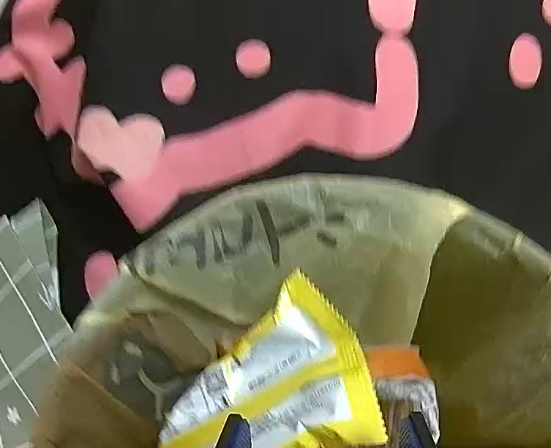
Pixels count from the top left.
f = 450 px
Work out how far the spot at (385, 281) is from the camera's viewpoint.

roughly 18.9 cm

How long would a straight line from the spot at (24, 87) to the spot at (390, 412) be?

roughly 31.4 cm

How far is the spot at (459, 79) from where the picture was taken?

roughly 28.7 cm

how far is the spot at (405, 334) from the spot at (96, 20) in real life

roughly 25.3 cm

